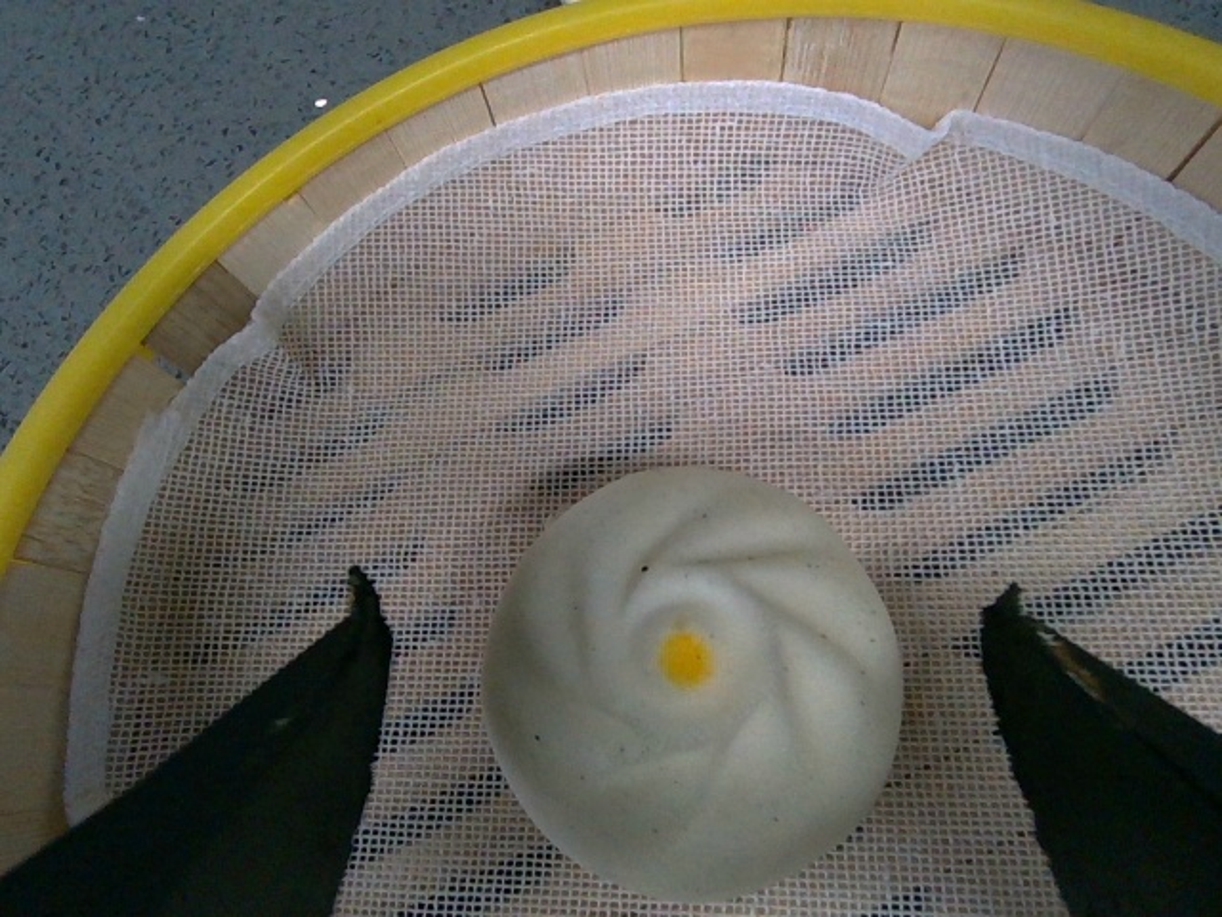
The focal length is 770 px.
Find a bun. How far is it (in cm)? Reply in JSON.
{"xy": [686, 690], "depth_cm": 8.6}
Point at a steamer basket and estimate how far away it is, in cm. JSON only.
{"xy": [212, 306], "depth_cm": 12.3}
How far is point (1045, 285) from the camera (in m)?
0.13
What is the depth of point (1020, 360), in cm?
13.0
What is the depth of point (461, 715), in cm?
12.2
